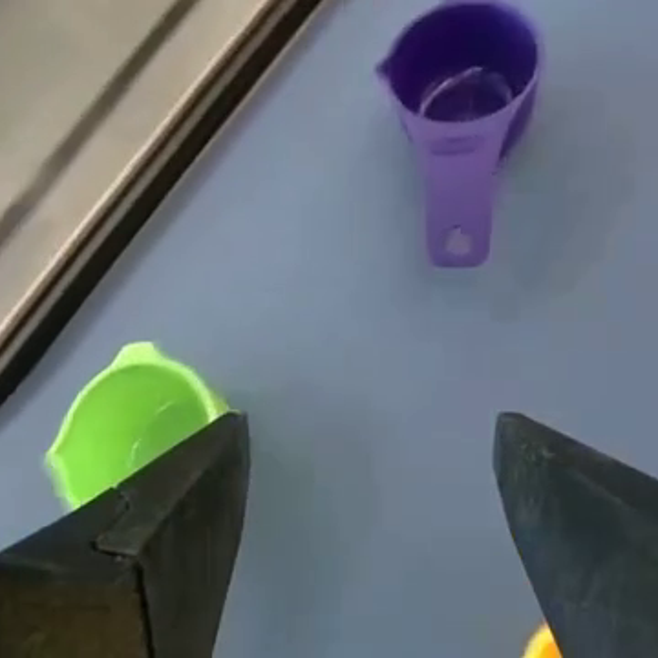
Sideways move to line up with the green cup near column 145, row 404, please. left 9.8 cm
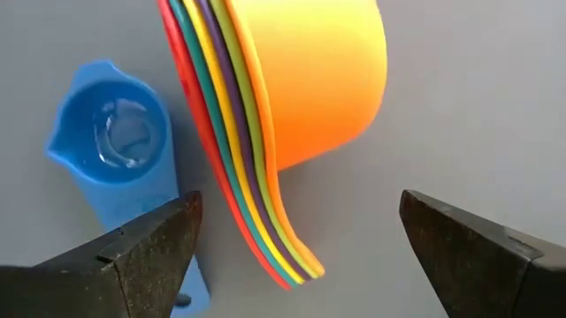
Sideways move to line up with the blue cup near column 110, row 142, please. left 9.0 cm
